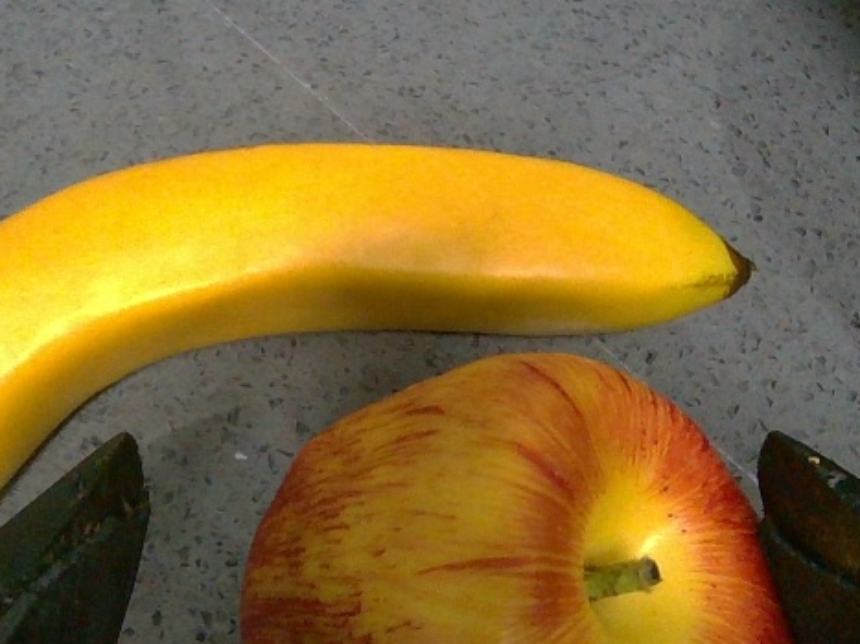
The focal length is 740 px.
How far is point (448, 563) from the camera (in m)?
0.077
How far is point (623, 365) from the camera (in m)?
0.164
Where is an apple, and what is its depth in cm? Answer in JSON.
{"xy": [516, 558], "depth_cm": 7.8}
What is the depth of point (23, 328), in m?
0.133
